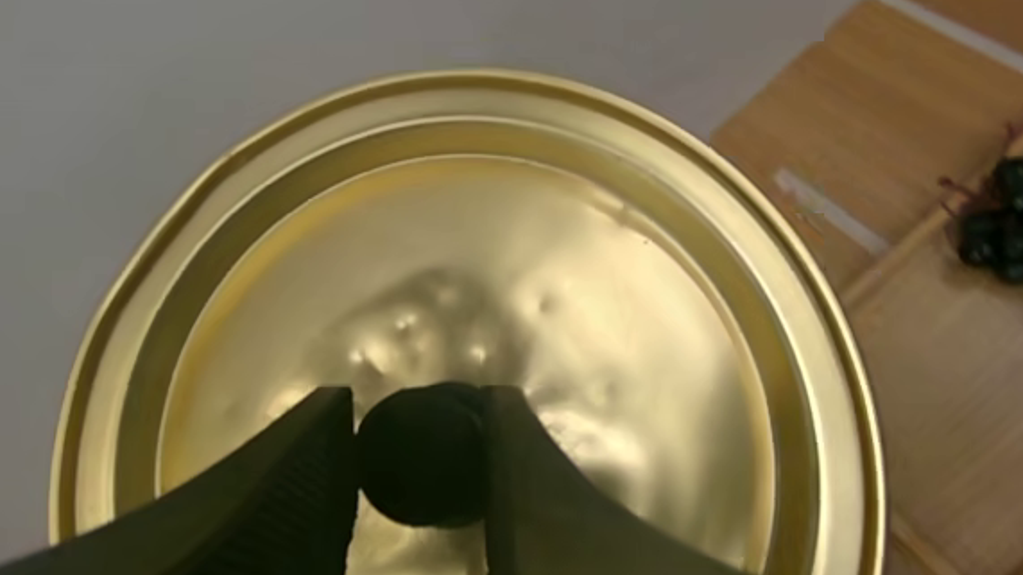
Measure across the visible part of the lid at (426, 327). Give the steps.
Actual span ≈ 15.4 cm
Opposite edges: (120, 277), (870, 401)
Span in the image = √((870 - 120)² + (401 - 277)²) = 760 px
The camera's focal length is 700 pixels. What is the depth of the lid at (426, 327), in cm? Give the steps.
Depth = focal length × actual span / span in the image = 700 × 15.4 / 760 = 14.2 cm
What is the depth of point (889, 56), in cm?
49.6
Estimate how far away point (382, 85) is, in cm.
15.4
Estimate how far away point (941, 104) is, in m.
0.47
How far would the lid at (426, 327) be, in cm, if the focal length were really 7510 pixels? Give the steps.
Depth = focal length × actual span / span in the image = 7510 × 15.4 / 760 = 152.2 cm
